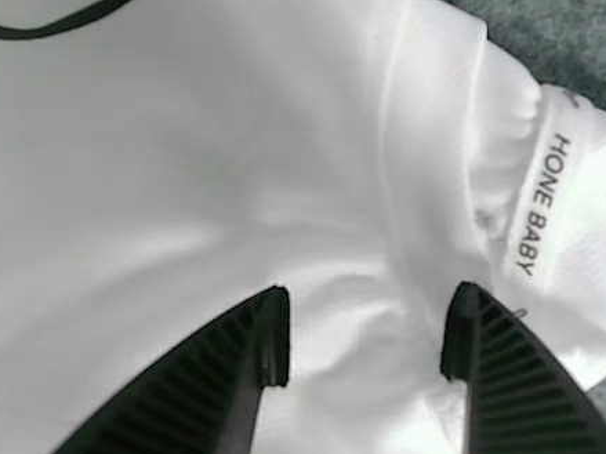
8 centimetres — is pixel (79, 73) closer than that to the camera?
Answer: no
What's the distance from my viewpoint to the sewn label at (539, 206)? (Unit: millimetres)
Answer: 132 millimetres
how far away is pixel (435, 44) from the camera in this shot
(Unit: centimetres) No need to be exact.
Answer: 13 centimetres
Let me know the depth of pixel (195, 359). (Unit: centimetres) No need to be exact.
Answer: 10 centimetres
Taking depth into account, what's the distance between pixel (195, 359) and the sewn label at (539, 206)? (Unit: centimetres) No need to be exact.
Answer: 8 centimetres
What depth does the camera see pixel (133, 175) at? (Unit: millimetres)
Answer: 151 millimetres
